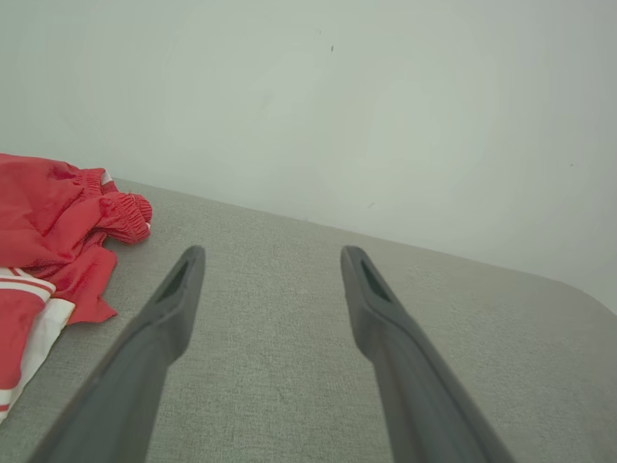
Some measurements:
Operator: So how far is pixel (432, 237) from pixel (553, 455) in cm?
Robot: 49.6
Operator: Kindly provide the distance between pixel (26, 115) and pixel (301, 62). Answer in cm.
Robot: 45.3
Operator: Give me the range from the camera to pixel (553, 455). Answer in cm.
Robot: 29.3
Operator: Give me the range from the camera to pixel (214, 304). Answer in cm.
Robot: 28.9
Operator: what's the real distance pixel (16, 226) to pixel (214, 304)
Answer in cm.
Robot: 16.0
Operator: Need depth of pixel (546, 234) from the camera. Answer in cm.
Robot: 80.4
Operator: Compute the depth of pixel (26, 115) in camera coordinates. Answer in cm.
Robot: 49.7
